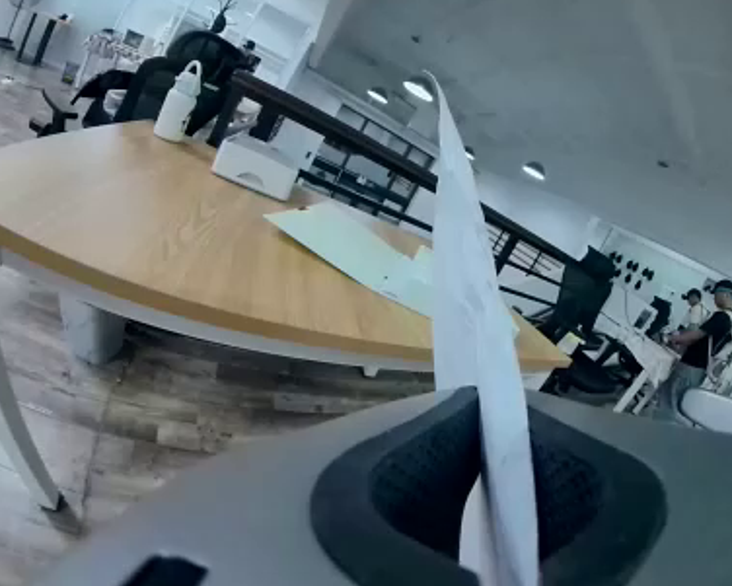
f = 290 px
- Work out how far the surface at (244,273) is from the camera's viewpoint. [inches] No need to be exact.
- 17 inches
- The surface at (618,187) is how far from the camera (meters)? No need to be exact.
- 4.00 meters
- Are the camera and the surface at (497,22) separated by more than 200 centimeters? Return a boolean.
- true
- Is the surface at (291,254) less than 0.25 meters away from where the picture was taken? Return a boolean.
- false
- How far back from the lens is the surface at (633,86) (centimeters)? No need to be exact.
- 208 centimeters
